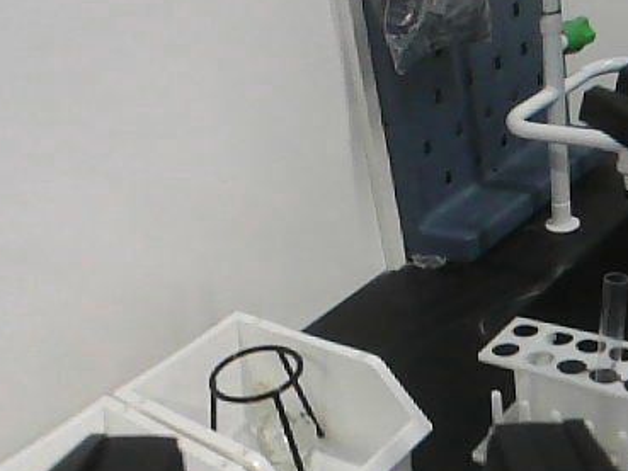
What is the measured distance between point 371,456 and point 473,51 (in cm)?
58.7

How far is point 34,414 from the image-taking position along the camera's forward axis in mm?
777

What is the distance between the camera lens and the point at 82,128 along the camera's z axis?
2.505 ft

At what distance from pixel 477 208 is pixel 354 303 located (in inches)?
8.20

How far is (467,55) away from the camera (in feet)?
3.574

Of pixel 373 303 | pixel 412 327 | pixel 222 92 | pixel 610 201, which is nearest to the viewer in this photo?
pixel 222 92

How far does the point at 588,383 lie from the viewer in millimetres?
656

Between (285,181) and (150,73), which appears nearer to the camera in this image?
(150,73)

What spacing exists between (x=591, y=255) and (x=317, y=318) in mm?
345

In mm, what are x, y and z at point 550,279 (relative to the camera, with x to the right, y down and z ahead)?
(279, 53, 984)

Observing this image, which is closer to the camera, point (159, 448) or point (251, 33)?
point (159, 448)

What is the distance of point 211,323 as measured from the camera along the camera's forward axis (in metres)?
0.911

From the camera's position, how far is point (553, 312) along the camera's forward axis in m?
0.978

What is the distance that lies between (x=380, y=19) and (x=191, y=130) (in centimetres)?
25.1

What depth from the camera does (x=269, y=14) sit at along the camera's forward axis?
2.940 feet

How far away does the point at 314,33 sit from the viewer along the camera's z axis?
94.5 centimetres

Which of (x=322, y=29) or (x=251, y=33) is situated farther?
(x=322, y=29)

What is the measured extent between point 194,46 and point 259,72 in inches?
3.41

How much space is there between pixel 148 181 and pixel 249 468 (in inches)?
12.53

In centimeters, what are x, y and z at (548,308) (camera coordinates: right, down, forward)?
(27.4, 8.6, 97.2)

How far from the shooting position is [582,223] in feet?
3.565

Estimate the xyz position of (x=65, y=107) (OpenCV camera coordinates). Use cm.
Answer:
(-21.5, -11.1, 75.0)

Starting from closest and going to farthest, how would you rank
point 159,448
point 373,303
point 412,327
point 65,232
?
point 159,448 < point 65,232 < point 412,327 < point 373,303
